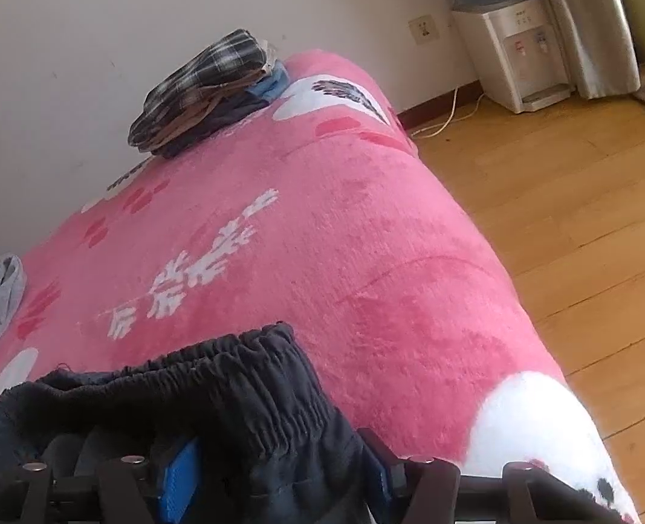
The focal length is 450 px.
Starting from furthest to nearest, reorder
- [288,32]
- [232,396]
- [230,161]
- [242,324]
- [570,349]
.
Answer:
[288,32] > [570,349] > [230,161] > [242,324] > [232,396]

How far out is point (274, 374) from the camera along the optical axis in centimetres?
12.4

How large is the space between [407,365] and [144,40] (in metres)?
1.471

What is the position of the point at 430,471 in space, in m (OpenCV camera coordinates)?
(0.024, 0.043, 0.086)

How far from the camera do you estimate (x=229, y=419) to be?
0.387 ft

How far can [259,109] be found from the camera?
1.994 ft

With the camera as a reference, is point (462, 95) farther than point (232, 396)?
Yes

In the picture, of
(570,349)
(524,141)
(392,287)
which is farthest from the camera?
(524,141)

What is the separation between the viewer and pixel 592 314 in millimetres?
677

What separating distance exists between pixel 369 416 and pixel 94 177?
164.1 cm

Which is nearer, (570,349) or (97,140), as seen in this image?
(570,349)

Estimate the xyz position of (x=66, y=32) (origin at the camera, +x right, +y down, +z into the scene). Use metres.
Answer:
(-0.811, -0.808, 1.200)

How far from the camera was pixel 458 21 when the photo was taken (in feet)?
4.150

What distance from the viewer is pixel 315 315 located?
0.216 meters

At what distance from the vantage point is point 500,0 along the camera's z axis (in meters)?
1.085

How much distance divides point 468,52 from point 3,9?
1569 mm

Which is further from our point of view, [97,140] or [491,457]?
[97,140]

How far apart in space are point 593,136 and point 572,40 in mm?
301

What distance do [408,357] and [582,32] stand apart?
1.319 meters

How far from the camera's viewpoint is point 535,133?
3.775ft

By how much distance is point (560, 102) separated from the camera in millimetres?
1219

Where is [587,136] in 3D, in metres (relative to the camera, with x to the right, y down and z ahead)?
(0.709, -0.359, 1.036)
